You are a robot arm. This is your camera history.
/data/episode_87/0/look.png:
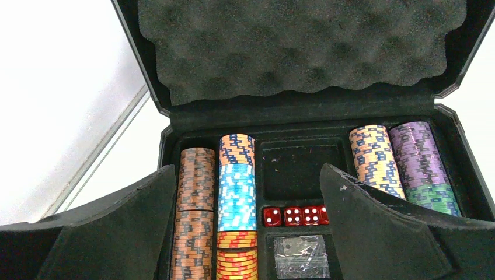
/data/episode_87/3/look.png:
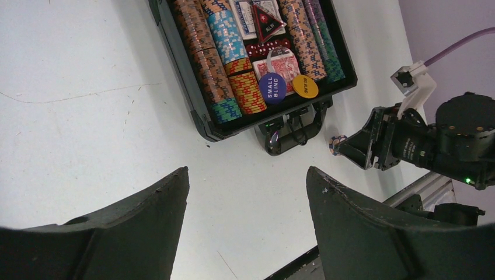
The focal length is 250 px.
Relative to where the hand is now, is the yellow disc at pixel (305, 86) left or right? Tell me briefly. It's right for the yellow disc at pixel (305, 86).
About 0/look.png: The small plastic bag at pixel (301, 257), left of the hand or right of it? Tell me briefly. The answer is right.
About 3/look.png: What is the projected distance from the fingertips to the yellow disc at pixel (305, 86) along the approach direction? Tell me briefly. About 24.9cm, forward only.
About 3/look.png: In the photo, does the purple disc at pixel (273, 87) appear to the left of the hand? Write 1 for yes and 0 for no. 0
